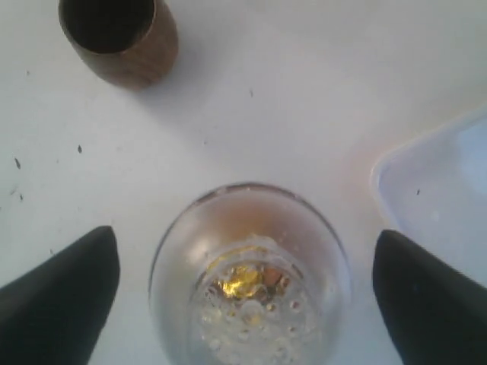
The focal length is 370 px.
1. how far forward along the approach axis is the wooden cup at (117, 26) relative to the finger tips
Roughly 0.205 m.
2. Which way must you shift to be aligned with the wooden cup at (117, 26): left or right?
Left.
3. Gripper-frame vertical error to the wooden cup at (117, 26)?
Up 0.073 m.
